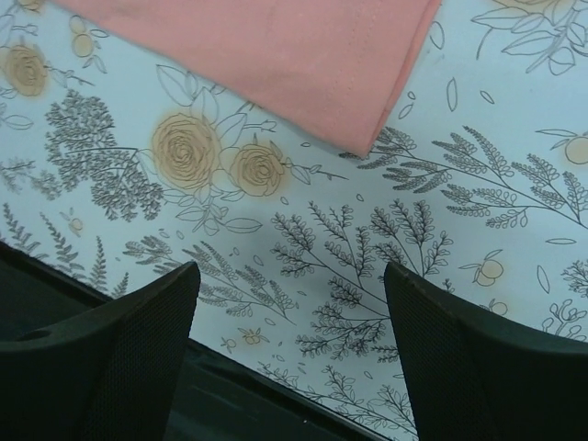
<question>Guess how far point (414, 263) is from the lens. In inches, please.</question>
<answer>Around 6.8 in.</answer>
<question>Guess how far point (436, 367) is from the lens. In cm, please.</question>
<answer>Around 9.4 cm.</answer>
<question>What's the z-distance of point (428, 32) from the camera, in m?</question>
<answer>Around 0.146 m.</answer>
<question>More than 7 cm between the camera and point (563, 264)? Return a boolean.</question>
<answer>True</answer>
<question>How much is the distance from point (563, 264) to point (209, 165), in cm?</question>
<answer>Around 17.2 cm.</answer>
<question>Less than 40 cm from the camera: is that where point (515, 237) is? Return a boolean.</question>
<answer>True</answer>
